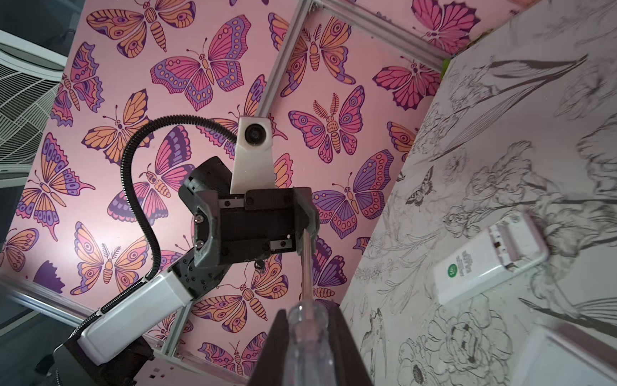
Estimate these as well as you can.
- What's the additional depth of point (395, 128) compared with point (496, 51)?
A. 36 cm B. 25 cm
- B
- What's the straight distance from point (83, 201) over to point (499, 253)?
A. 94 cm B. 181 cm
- A
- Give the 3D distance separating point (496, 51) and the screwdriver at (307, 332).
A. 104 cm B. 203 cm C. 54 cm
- C
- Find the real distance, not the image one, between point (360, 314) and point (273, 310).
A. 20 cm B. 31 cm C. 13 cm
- B
